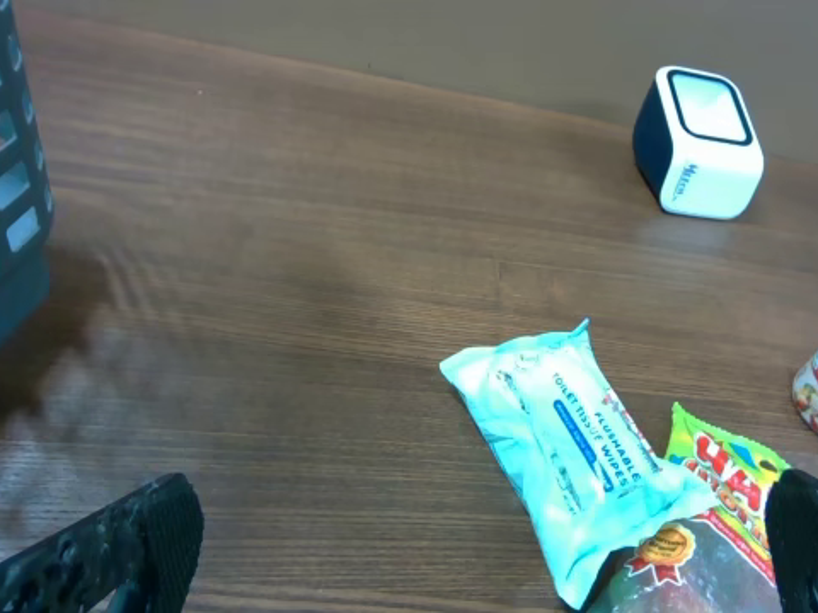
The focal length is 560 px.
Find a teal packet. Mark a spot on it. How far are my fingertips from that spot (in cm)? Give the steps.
Where the fingertips would meet: at (482, 503), depth ≈ 9.5 cm
Teal packet: at (600, 491), depth ≈ 22.0 cm
Ahead = object depth − fingertip depth = 22.0 − 9.5 = 12.5 cm
Right of the fingertips ≈ 4.6 cm
Down from the fingertips ≈ 3.9 cm
Distance = √(ahead² + right² + down²) = √(12.5² + 4.6² + 3.9²) = 13.9 cm
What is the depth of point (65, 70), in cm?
44.9
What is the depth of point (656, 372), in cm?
33.9
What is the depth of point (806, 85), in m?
0.591
